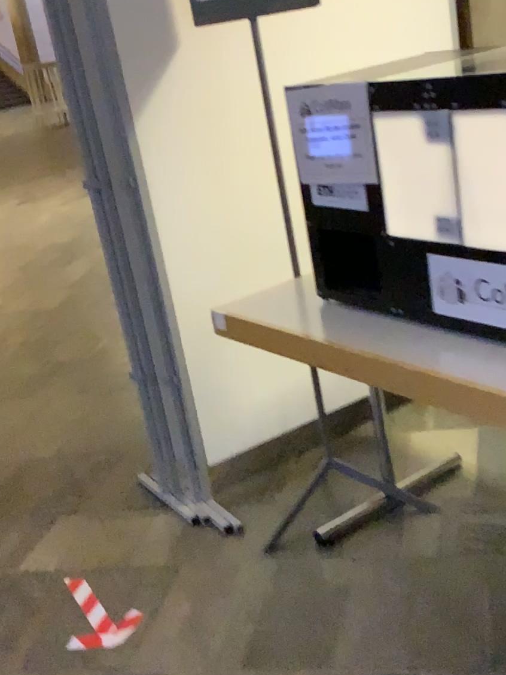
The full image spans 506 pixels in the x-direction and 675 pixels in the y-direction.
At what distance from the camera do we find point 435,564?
2501 mm

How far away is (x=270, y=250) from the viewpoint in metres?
2.94

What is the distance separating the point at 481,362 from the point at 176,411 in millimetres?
1231

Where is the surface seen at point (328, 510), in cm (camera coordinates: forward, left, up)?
(288, -23, -53)

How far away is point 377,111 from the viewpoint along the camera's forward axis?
6.35 ft

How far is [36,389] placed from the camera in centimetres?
443

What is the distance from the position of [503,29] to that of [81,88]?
140 centimetres

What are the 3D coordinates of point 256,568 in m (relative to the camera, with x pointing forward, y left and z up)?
(2.64, -0.01, -0.64)

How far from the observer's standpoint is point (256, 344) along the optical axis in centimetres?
226

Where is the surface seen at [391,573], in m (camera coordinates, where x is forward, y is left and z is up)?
(2.50, -0.37, -0.63)

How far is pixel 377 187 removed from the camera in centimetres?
202

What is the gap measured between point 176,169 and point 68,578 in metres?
1.22

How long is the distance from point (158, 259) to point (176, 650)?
1049 mm

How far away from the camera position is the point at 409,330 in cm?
203

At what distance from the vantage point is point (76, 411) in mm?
4117

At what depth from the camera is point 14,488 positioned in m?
3.47
